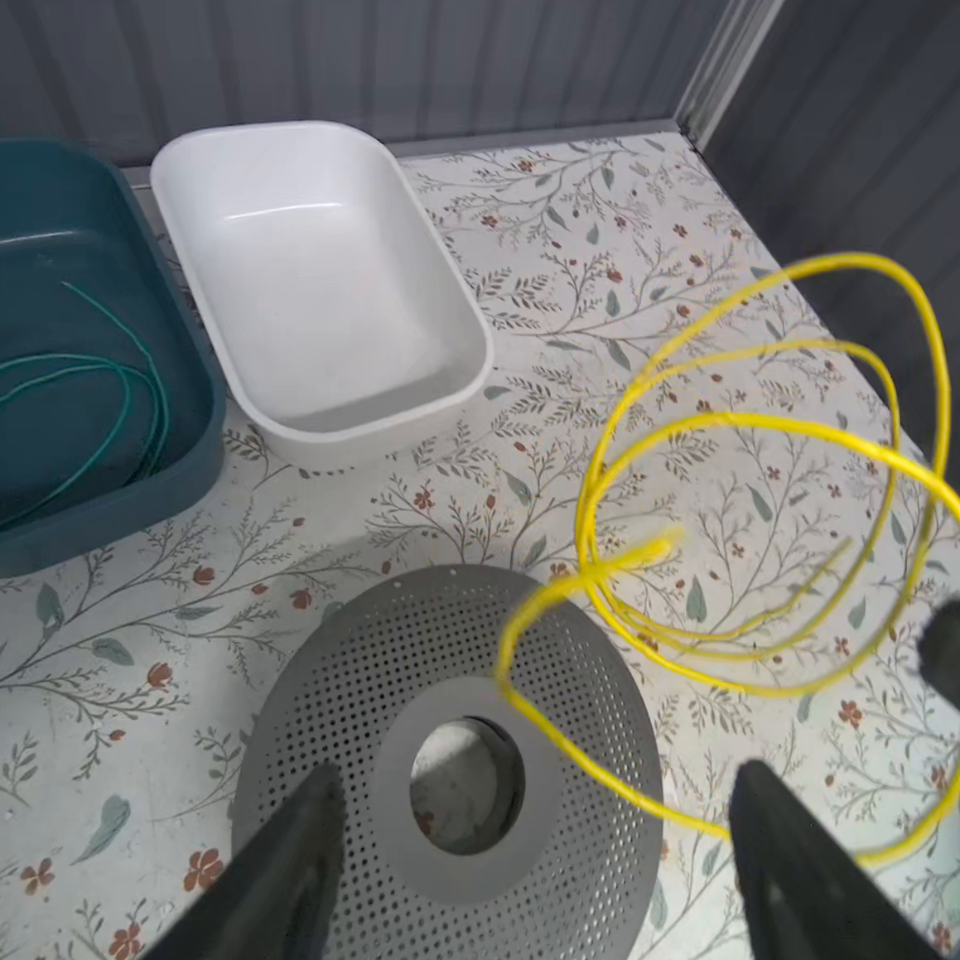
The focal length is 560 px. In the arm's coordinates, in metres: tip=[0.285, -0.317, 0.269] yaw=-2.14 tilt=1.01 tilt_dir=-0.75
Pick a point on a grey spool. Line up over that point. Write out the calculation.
Grey spool: pixel (533, 904)
Where the gripper would land: (419, 811)
Offset right in the picture ≈ 0.054 m
Offset up in the picture ≈ -0.034 m
Picture right, in the arm's axes = (cos(yaw), sin(yaw)) = (cos(-2.14), sin(-2.14)) = (-0.539, -0.842)
Picture up, in the arm's axes = (-sin(yaw), cos(yaw)) = (0.842, -0.539)
Move = offset right * picture right + offset up * picture up = 0.054 * (-0.539, -0.842) + (-0.034) * (0.842, -0.539) = (-0.058, -0.027) m
Goal = tip + move = (0.285, -0.317) + (-0.058, -0.027) = (0.227, -0.344) m
Distance to move = sqrt((-0.058)^2 + (-0.027)^2) = 0.064 m
Already lined up (within 0.02 m)? 0.064 >= 0.02, so no
